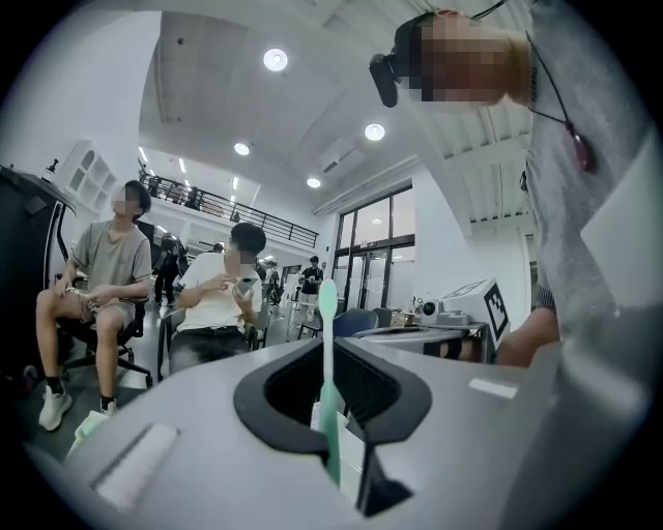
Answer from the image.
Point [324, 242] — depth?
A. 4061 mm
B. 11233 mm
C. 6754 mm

C

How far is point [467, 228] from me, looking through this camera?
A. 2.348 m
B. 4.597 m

A

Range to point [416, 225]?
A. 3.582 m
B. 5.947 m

A

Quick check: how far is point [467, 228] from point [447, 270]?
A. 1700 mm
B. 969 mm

B

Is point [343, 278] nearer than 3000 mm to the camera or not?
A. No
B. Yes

A

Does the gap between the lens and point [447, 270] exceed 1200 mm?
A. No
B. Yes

B

